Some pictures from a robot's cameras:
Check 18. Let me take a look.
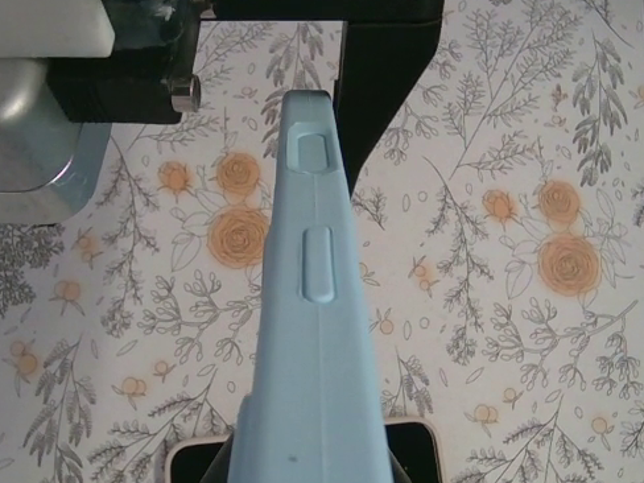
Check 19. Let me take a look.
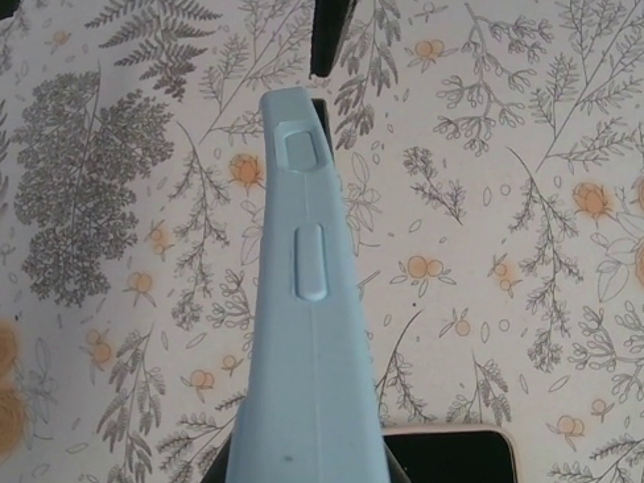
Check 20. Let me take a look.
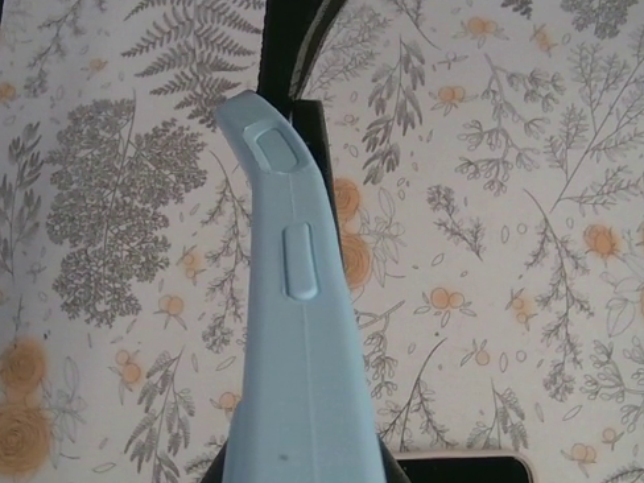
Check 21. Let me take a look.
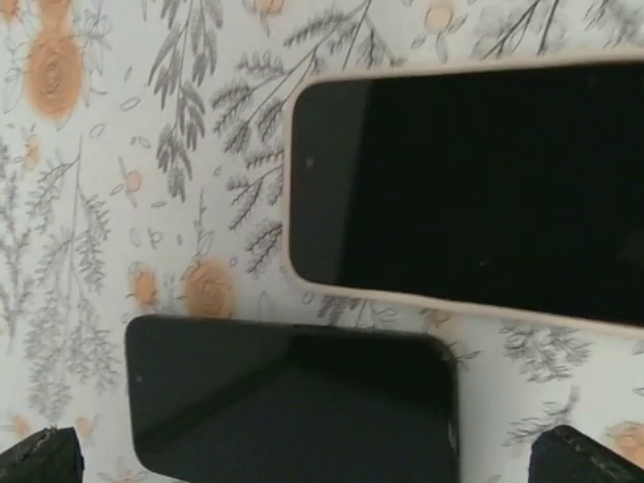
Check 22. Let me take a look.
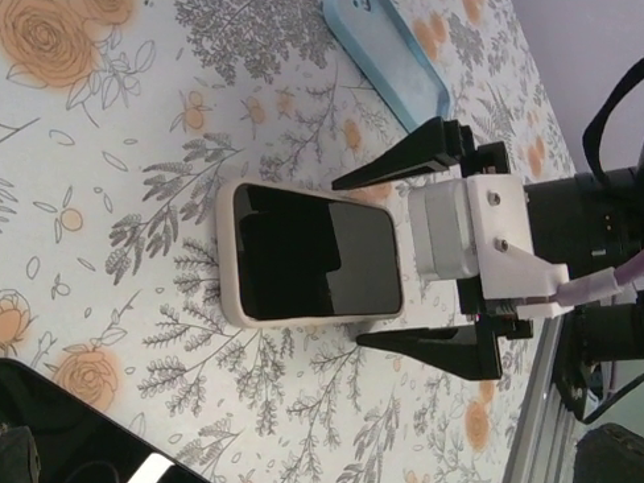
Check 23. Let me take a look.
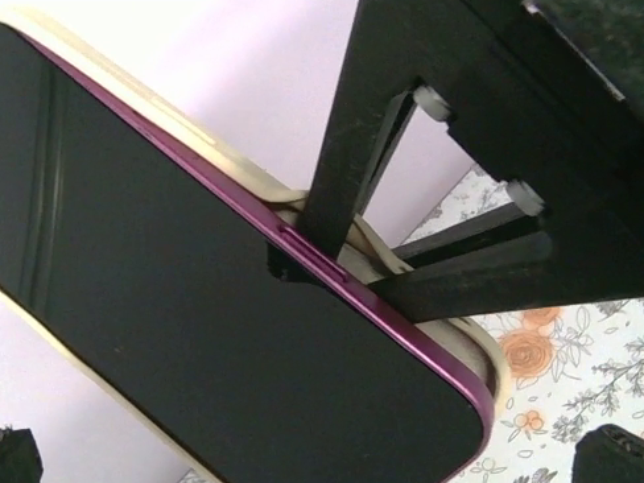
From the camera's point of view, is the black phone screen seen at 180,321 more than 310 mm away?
Nope
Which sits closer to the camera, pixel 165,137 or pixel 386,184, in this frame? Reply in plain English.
Pixel 165,137 is the nearer one.
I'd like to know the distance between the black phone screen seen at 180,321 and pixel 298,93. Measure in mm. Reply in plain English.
They're about 319 mm apart.
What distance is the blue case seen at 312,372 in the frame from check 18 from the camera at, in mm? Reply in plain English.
I'd estimate 63 mm.
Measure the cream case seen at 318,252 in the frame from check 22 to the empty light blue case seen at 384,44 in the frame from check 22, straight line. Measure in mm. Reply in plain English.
It comes to 210 mm.
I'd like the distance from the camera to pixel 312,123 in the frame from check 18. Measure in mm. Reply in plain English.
The camera is 115 mm from pixel 312,123 in the frame from check 18.
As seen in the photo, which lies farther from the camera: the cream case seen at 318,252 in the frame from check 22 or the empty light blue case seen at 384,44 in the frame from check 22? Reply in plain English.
the empty light blue case
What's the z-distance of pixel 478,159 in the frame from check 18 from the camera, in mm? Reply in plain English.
372 mm, roughly.
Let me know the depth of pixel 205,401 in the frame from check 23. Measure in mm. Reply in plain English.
It's about 138 mm away.
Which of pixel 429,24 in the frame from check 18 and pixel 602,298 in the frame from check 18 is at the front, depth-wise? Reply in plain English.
Pixel 429,24 in the frame from check 18, I think.
